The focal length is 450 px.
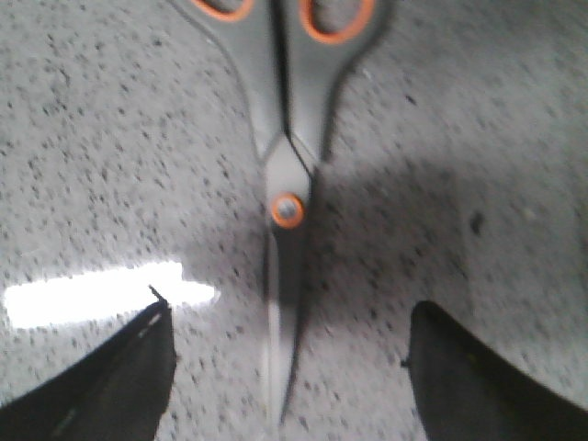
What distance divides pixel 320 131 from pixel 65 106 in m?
0.092

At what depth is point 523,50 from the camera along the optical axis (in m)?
0.155

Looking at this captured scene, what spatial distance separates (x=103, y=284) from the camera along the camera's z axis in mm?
167

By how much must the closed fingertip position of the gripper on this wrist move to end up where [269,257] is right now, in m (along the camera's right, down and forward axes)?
(-0.011, -0.015, 0.041)

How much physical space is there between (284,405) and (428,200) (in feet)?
0.298

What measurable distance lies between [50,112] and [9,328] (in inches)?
3.22

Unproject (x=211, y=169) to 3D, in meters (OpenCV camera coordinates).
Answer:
(-0.031, -0.015, 0.162)

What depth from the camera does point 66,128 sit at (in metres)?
0.163

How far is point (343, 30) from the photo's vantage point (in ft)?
0.500

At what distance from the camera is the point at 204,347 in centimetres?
16.8

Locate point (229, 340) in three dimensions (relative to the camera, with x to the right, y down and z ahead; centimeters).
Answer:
(-2.5, 4.8, 16.7)

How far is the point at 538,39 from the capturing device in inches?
6.10

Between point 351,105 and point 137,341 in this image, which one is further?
point 351,105

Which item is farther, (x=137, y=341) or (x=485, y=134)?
(x=485, y=134)

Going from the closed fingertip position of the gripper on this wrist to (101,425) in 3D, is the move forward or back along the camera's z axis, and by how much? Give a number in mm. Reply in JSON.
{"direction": "back", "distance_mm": 43}

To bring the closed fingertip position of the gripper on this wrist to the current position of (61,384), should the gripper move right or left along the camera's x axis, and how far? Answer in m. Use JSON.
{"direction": "left", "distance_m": 0.041}

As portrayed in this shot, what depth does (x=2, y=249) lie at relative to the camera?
16.7 cm

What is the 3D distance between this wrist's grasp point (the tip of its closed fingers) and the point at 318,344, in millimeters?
52

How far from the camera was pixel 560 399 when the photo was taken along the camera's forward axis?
7.6 centimetres

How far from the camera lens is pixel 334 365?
0.546 ft

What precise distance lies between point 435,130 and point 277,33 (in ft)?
0.208

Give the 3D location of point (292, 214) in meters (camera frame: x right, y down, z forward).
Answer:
(-0.002, 0.001, 0.155)

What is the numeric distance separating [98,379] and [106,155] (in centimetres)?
10.4

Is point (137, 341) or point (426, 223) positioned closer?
point (137, 341)

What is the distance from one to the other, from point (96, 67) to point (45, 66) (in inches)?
0.73
